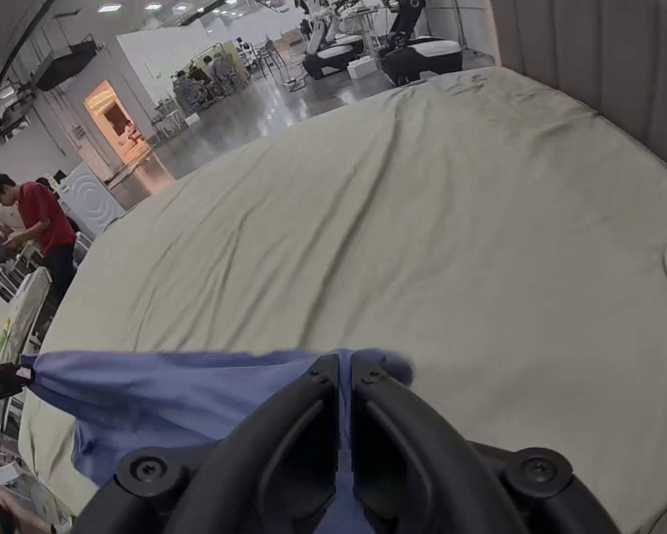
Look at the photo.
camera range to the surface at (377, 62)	2637 millimeters
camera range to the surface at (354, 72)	2571 millimeters
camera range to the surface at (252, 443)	64 millimeters
